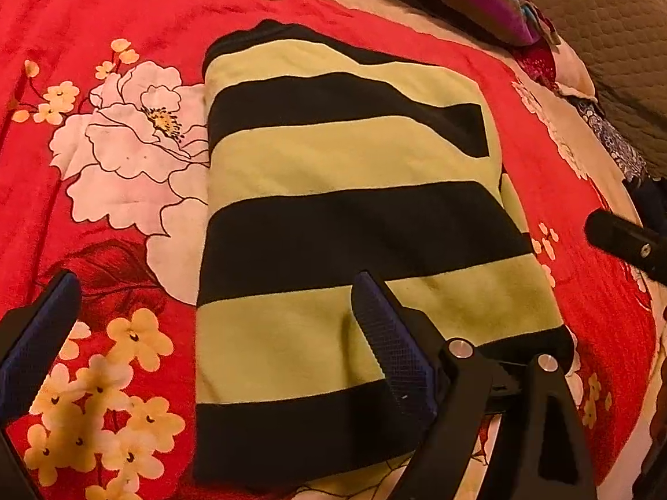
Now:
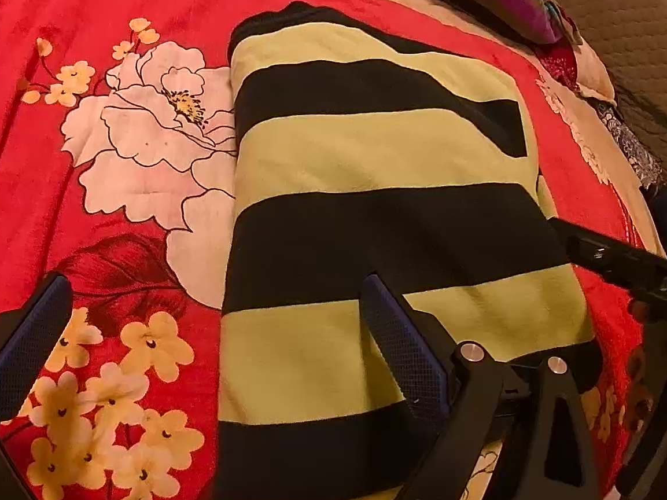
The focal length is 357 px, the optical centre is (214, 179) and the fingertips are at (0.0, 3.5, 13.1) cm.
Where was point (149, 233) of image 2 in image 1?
[130, 238]
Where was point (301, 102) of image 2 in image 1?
[267, 115]
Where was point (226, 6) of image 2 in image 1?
[202, 24]
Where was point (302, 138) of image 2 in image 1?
[267, 148]
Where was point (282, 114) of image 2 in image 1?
[248, 127]
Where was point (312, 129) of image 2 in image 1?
[276, 140]
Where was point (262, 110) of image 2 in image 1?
[231, 124]
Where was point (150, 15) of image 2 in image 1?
[130, 35]
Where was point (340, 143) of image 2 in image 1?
[301, 151]
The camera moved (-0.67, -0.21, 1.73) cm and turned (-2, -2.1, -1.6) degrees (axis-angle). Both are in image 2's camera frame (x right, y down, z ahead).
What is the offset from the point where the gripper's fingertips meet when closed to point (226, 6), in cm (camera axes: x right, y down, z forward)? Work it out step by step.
In image 1: (202, 24)
Lens distortion: too large to triangulate
Depth ≈ 30.3 cm
Right of the camera ≈ 1.1 cm
Down from the camera ≈ -16.0 cm
Offset = (right, down, depth) − fingertips = (1.1, -16.0, 30.3) − (0.0, 3.5, 13.1) = (1.1, -19.5, 17.2) cm
Between the fingers? no
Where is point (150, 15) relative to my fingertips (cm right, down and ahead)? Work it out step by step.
In image 1: (130, 35)
Lens distortion: too large to triangulate
Depth ≈ 27.7 cm
Right of the camera ≈ -5.5 cm
Down from the camera ≈ -13.9 cm
Offset = (right, down, depth) − fingertips = (-5.5, -13.9, 27.7) − (0.0, 3.5, 13.1) = (-5.5, -17.4, 14.6) cm
Between the fingers? no
